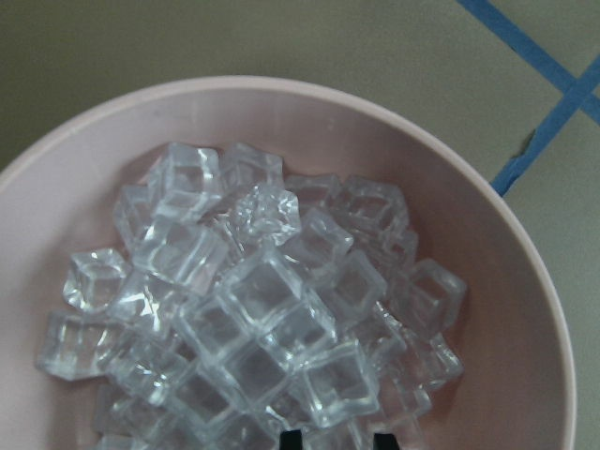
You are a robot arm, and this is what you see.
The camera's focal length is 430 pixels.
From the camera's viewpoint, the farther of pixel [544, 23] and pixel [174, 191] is pixel [544, 23].
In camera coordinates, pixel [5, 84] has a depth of two hundred sixteen millimetres.
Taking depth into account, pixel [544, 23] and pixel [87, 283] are two hundred forty-eight millimetres apart.
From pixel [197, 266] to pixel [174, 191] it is thirty millimetres.
